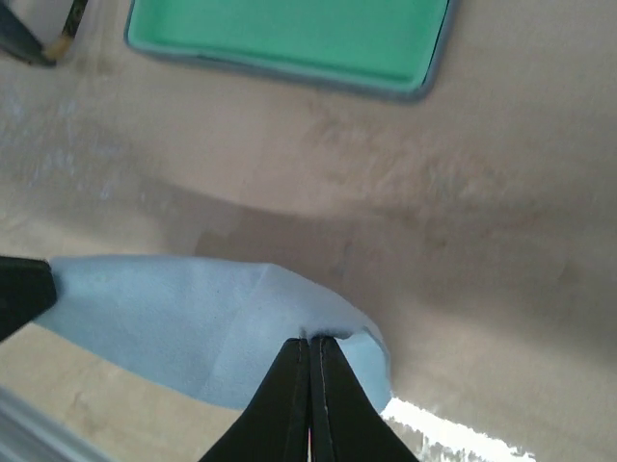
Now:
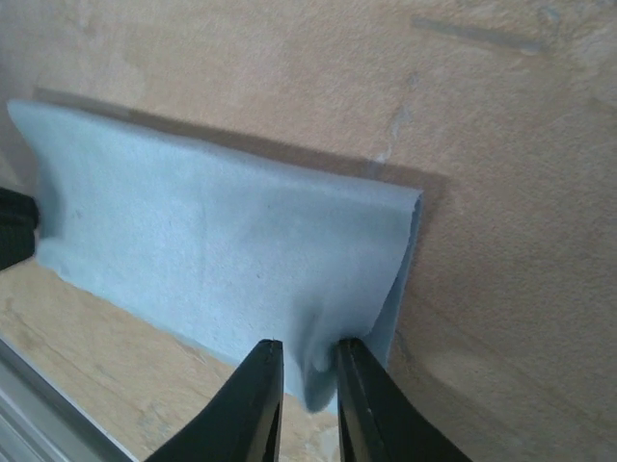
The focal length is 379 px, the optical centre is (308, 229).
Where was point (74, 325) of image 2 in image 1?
[139, 404]
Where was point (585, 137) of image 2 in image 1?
[430, 255]
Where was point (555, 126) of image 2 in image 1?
[417, 251]
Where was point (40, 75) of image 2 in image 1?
[132, 233]
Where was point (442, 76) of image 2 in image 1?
[366, 231]
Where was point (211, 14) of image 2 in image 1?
[249, 203]
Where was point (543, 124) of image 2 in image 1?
[412, 251]
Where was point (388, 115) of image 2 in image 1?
[344, 250]
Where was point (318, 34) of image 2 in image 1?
[307, 213]
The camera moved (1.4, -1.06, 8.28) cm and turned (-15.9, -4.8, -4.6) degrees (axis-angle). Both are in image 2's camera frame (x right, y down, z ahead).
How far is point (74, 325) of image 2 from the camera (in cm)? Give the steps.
Same point in image 1: (139, 404)
Lens distortion: small
Corrected for the turn = (139, 404) rotated by (15.9, 4.8, 4.6) degrees = (179, 274)
Disparity in x = 179 - 74 = 105 px
Pixels from centre = 179 - 308 = -129 px
Depth = (focal length * move right - pixels from centre * move ahead) / disparity = (379 * 1.4 - (-129) * 8.28) / 105 = (530.6 - (-1068.12)) / 105 = 1598.72 / 105 = 15.2 cm
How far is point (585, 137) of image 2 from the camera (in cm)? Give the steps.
Same point in image 1: (430, 255)
Lens distortion: small
Corrected for the turn = (430, 255) rotated by (15.9, 4.8, 4.6) degrees = (470, 159)
Disparity in x = 470 - 585 = -115 px
Pixels from centre = 470 - 308 = 162 px
Depth = (focal length * move right - pixels from centre * move ahead) / disparity = (379 * 1.4 - 162 * 8.28) / (-115) = (530.6 - 1341.36) / (-115) = -810.76 / (-115) = 7.1 cm
